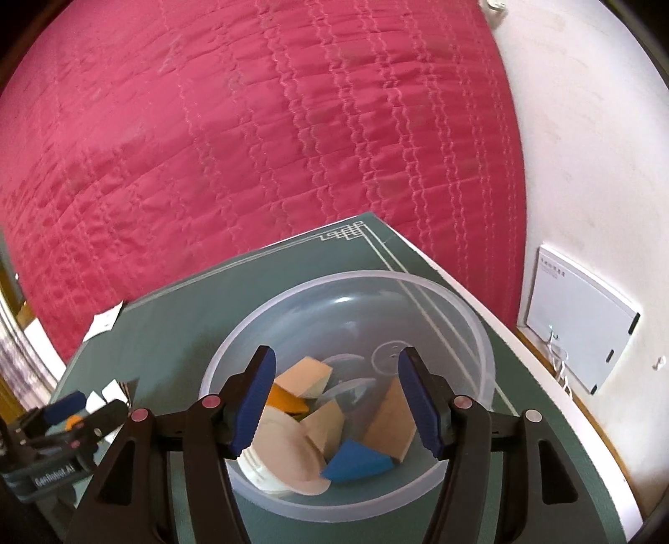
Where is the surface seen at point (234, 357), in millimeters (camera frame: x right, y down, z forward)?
(-93, 69, 218)

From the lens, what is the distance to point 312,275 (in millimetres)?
362

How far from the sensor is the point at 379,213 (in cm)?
53.1

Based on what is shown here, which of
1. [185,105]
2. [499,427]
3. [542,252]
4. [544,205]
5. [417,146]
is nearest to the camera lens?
[499,427]

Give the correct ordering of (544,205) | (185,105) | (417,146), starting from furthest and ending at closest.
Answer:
(544,205) > (417,146) > (185,105)

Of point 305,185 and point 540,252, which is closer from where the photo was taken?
point 305,185

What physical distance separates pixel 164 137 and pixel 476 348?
59.5 centimetres

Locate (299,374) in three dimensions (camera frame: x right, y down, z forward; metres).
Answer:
(-0.028, 0.069, 0.188)

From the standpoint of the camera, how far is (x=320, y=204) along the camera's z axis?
0.506 m

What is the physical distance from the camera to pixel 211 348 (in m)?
0.279

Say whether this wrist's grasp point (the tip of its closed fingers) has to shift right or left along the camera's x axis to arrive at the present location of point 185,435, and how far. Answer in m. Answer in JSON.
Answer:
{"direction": "left", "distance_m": 0.044}

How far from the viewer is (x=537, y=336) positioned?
710 millimetres

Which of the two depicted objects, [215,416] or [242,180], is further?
[242,180]

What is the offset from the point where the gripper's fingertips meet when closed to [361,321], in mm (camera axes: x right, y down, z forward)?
(24, 0, 117)

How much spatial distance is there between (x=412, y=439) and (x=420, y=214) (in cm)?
50.1

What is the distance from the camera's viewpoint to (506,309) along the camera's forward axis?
29.84 inches

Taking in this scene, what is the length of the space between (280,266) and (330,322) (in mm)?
192

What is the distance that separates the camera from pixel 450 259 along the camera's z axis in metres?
0.607

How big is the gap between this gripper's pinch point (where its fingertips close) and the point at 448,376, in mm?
100

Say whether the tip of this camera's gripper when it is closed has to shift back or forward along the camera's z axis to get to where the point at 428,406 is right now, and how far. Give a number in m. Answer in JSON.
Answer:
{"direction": "back", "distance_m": 0.056}

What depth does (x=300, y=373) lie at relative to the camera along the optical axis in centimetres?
18.8

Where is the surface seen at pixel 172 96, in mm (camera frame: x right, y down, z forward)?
(-327, -375, 335)

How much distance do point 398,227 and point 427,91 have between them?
1.066 feet

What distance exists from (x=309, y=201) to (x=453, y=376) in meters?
0.429

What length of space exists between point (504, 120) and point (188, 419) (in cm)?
78.4

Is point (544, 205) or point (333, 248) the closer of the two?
point (333, 248)

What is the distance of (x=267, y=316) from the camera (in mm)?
254
